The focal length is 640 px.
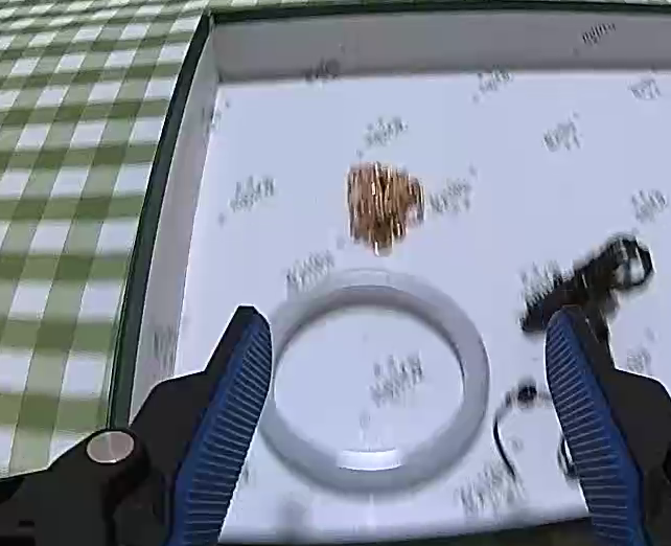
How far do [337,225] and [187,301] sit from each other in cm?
5.8

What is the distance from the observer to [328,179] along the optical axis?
0.783ft

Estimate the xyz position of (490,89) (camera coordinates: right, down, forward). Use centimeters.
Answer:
(6.7, -7.9, 26.5)

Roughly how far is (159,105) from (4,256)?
0.097 metres

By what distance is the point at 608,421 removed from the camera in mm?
87

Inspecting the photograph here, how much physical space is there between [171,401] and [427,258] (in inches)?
5.22

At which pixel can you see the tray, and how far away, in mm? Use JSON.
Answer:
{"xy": [516, 29], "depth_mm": 258}

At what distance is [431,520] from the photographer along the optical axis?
0.163 metres

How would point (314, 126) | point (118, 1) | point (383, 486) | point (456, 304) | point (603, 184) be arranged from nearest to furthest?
point (383, 486)
point (456, 304)
point (603, 184)
point (314, 126)
point (118, 1)

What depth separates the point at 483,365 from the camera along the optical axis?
7.18 inches

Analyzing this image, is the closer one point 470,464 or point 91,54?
point 470,464

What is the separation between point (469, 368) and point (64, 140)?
195 mm

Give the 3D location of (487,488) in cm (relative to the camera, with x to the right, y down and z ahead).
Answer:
(4.0, 6.0, 16.7)

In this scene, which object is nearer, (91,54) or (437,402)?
(437,402)

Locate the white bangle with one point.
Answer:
(372,387)

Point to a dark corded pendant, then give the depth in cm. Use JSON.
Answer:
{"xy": [595, 274], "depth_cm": 19.8}

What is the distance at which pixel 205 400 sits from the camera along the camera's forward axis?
9.7 centimetres

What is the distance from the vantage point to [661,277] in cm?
20.2

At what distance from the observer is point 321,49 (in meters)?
0.266

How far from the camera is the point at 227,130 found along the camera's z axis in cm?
25.8
